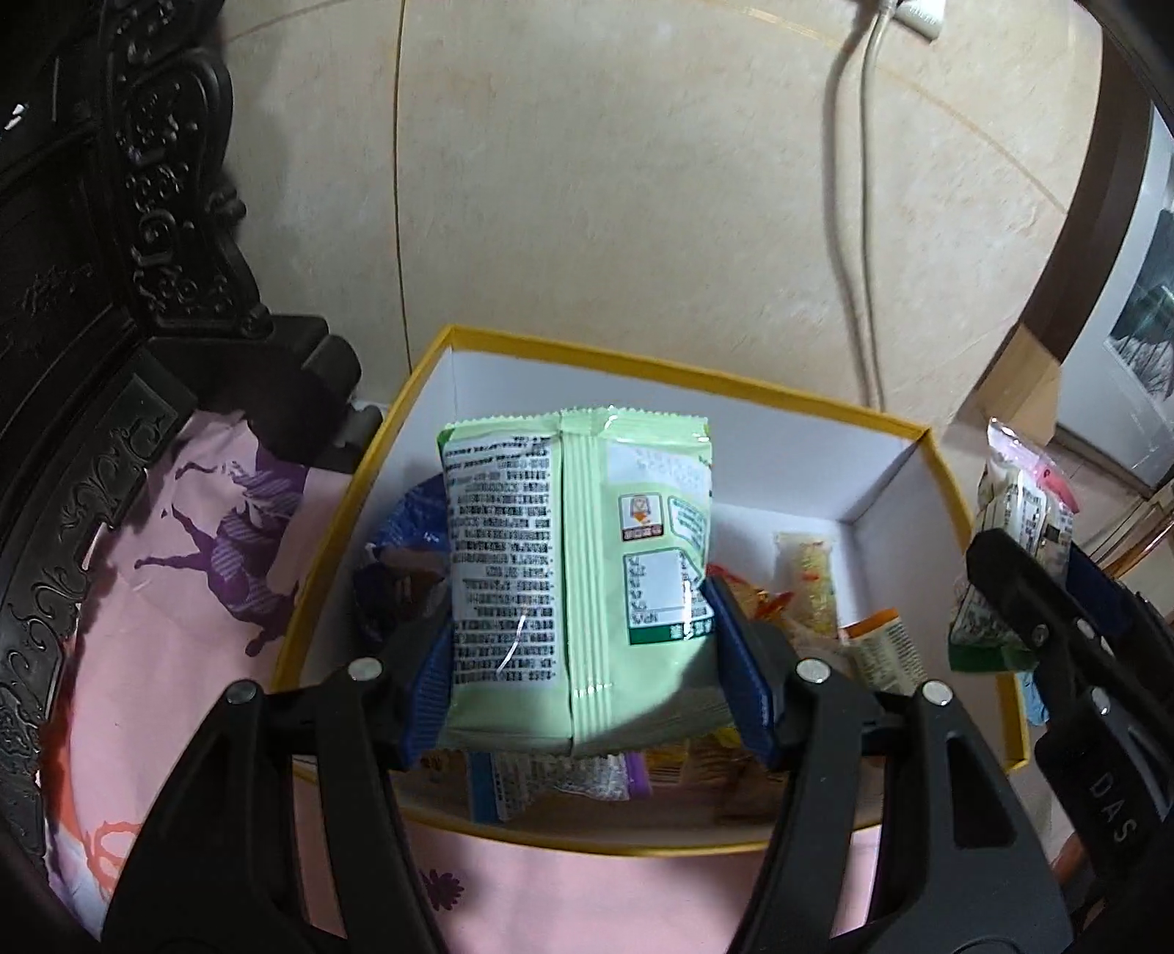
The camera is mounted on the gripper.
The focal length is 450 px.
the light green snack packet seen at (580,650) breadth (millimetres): 61
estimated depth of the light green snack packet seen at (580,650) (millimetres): 97
